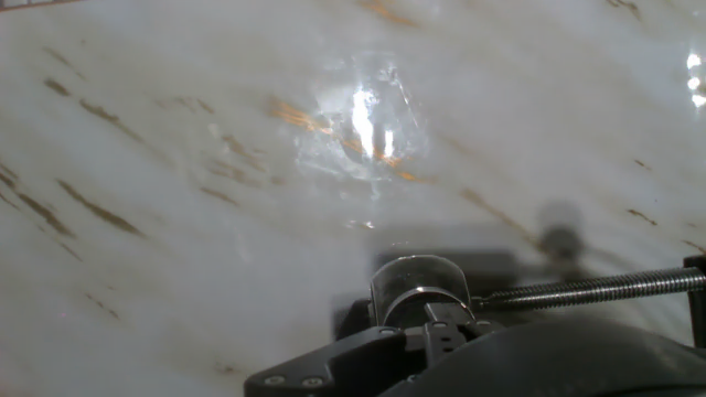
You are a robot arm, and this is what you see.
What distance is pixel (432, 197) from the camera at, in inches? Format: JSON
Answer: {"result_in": 13.8}
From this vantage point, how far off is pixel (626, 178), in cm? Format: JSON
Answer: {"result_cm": 34.5}
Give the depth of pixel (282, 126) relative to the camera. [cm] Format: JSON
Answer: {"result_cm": 35.1}
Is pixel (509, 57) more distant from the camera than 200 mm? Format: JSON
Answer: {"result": true}
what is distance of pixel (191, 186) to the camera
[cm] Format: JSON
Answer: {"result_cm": 35.4}
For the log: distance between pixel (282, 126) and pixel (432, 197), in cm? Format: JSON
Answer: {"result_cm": 11.7}
